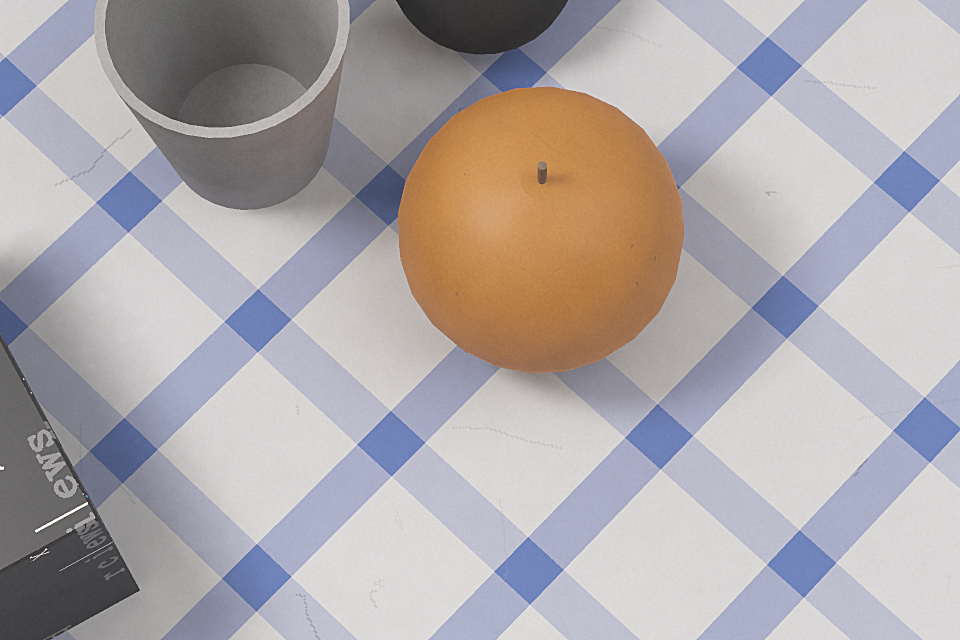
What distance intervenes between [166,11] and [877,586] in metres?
0.261

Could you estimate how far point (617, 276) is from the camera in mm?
717

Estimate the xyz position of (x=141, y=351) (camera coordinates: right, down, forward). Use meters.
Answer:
(-0.099, 0.009, 0.777)

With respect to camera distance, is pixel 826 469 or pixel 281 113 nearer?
pixel 281 113

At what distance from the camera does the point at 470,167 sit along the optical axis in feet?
2.359

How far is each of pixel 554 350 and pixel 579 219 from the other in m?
0.039

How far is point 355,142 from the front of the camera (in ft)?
2.619

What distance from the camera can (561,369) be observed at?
2.428 ft

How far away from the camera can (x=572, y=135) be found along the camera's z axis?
28.34 inches

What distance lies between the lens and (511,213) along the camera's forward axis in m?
0.712

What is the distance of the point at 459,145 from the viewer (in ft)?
2.378

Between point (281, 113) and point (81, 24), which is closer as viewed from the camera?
point (281, 113)

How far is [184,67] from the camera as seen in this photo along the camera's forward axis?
2.589 ft

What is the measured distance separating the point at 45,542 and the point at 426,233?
0.134 metres

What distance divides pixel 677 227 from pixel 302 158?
0.365ft

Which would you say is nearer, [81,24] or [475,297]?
[475,297]

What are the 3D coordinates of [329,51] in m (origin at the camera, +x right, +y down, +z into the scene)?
(-0.043, -0.076, 0.755)
